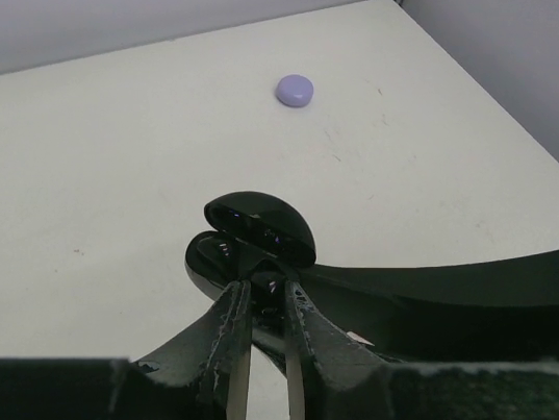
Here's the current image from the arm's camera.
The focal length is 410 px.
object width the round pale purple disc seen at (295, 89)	4.9 centimeters
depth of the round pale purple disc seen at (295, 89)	54.2 centimeters
